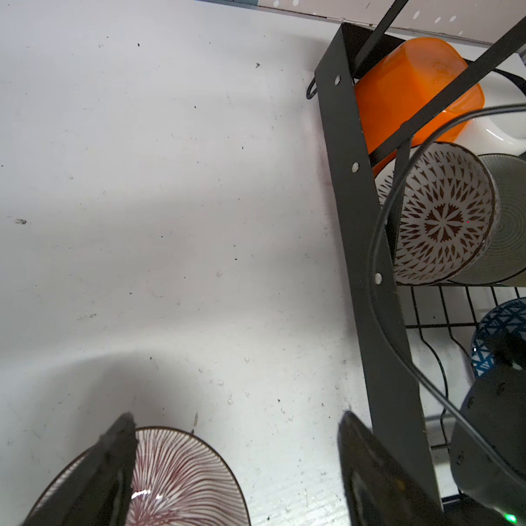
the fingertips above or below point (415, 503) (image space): above
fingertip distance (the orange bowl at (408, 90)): 28.2 cm
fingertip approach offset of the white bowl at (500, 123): 27.0 cm
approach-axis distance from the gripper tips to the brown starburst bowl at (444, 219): 18.6 cm
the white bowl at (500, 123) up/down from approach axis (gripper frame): 6.5 cm up
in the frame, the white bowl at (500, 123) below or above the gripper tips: above
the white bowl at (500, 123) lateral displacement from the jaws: 28.2 cm to the right
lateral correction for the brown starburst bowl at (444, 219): right
